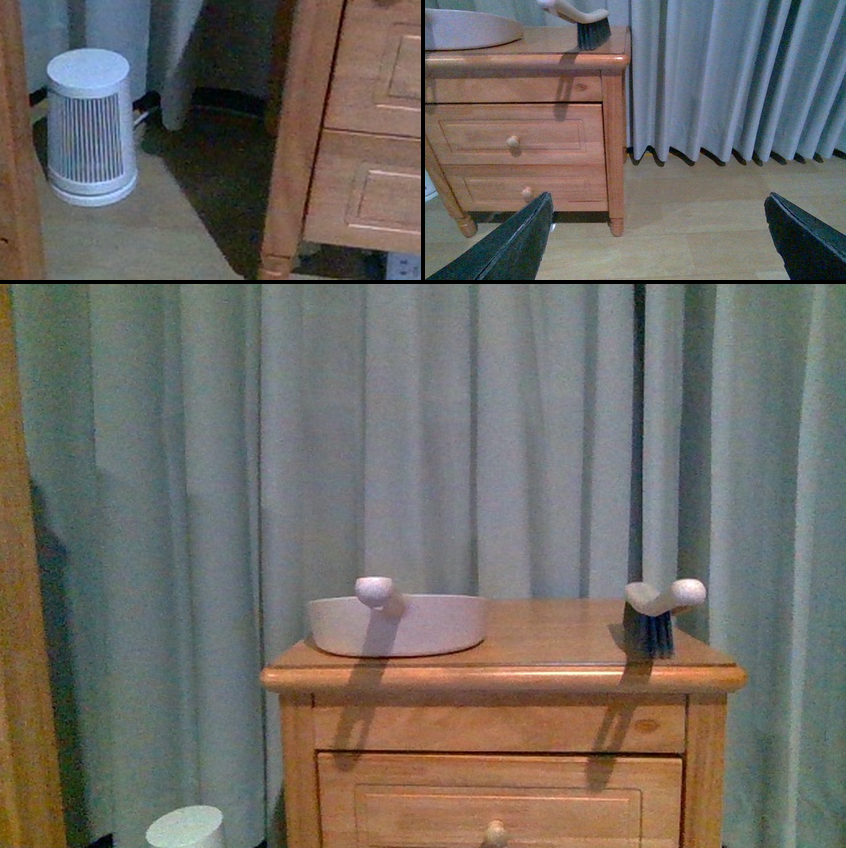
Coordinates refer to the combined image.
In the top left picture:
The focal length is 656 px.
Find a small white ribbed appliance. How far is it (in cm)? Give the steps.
Pixel: (88, 126)
Edge pixels: (90, 48), (93, 205)
Apparent span = sqrt((93 - 90)^2 + (205 - 48)^2) = 157 px
Real span ≈ 22.3 cm
Distance = focal length * real span / apparent span = 656 * 22.3 / 157 = 93.2 cm
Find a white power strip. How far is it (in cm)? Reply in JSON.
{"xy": [418, 273], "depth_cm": 76.1}
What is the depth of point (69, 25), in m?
0.999
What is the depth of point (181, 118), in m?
1.017
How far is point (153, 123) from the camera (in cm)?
111.0
